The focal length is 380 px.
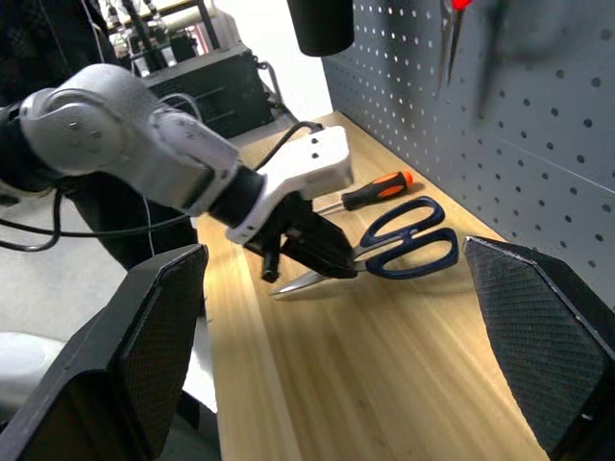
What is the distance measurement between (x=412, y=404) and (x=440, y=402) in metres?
0.018

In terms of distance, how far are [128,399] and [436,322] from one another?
0.280 m

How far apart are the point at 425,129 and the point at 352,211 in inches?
4.82

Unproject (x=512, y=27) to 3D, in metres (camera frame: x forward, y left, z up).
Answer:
(0.248, -0.137, 0.134)

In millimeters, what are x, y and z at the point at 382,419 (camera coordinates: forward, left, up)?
(255, -53, -127)

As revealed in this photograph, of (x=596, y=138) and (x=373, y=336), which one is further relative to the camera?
(x=373, y=336)

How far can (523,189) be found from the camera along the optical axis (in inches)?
11.95

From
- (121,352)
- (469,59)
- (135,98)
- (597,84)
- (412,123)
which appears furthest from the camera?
(412,123)

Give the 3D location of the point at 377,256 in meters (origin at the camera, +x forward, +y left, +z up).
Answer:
(0.339, -0.065, -0.023)

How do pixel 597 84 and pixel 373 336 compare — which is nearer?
pixel 597 84

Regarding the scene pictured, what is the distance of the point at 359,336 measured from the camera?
0.312 metres

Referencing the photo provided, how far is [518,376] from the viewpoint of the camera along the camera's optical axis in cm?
8.0

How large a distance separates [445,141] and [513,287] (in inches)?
13.34

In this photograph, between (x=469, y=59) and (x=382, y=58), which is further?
(x=382, y=58)

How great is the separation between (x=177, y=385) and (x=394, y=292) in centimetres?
28.2

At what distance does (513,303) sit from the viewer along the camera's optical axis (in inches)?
3.17

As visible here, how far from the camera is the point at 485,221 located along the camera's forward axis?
374 millimetres

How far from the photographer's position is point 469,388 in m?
0.255

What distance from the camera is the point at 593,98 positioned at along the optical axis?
0.708ft

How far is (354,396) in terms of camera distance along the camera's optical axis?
0.897 feet

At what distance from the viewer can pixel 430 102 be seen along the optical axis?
38.8 cm

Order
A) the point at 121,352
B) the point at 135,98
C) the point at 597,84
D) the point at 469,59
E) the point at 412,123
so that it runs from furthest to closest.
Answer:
the point at 412,123 → the point at 469,59 → the point at 135,98 → the point at 597,84 → the point at 121,352

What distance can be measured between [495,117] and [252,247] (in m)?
0.222
